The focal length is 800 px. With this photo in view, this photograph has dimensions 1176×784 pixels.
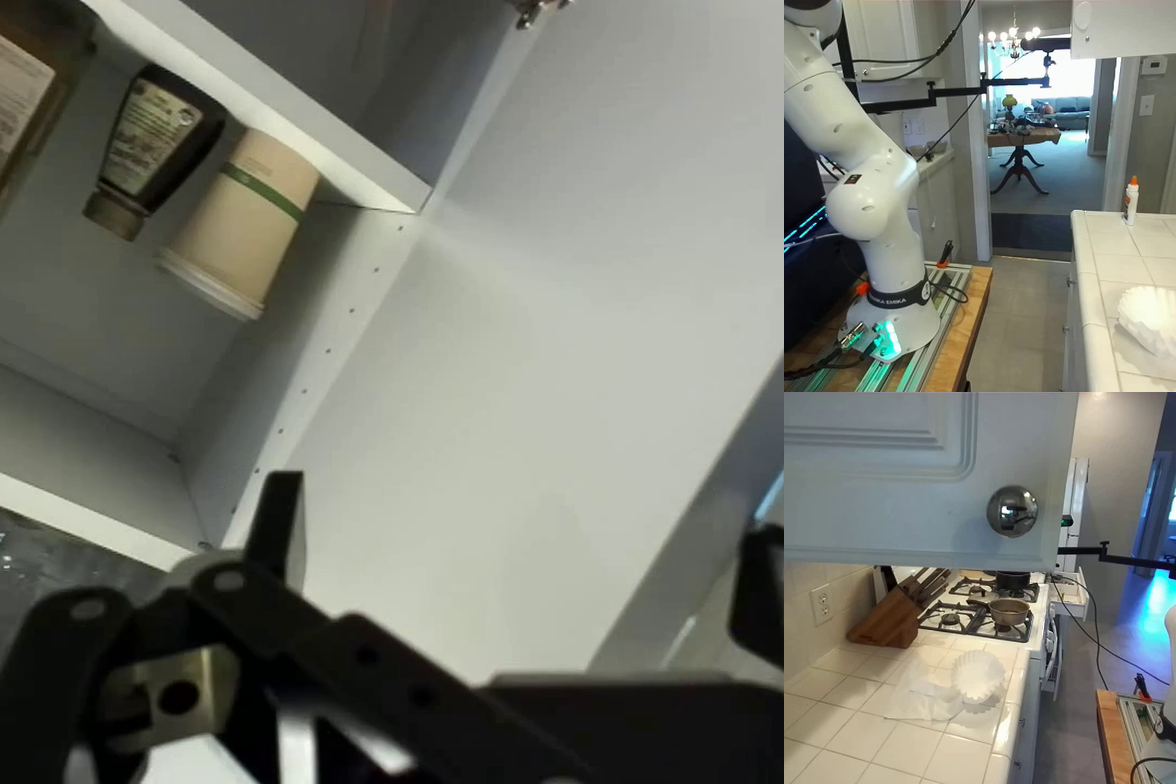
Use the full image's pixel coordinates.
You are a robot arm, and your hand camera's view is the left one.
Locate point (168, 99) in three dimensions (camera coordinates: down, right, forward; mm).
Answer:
(-211, -161, 573)

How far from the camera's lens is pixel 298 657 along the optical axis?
9.1 cm

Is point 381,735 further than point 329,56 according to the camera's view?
No

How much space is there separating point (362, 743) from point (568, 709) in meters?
0.024

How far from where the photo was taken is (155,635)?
0.364ft

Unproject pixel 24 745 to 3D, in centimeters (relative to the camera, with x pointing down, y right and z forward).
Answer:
(3.7, -3.9, 8.3)

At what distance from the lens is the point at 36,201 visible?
29.24 inches

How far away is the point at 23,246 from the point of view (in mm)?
749

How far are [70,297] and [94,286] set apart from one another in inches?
0.99

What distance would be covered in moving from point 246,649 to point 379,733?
27mm

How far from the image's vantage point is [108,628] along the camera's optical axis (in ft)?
0.336

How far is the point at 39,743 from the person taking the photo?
0.273 feet

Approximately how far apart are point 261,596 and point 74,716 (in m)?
0.030

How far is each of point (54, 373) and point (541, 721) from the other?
0.789m

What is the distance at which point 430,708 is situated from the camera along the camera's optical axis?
0.272ft

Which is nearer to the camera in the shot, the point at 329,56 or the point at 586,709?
the point at 586,709

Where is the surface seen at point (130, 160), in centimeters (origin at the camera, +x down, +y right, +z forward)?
(-17.6, -20.0, 60.4)

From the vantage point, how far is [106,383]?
81.3cm

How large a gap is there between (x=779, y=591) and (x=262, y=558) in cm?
9.1

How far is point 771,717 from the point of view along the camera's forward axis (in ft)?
0.297
